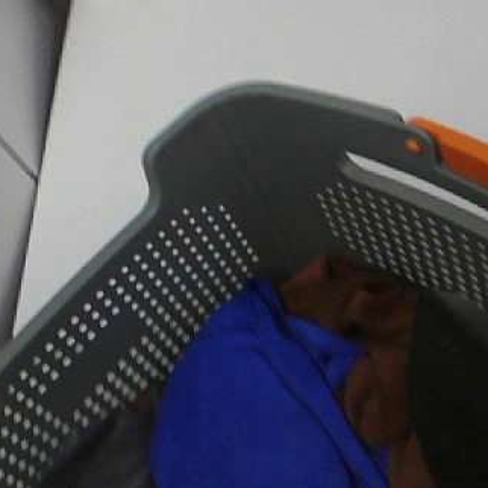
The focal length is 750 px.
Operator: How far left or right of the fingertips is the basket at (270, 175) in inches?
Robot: 2.1 inches right
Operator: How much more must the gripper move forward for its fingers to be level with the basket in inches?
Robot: 13.3 inches
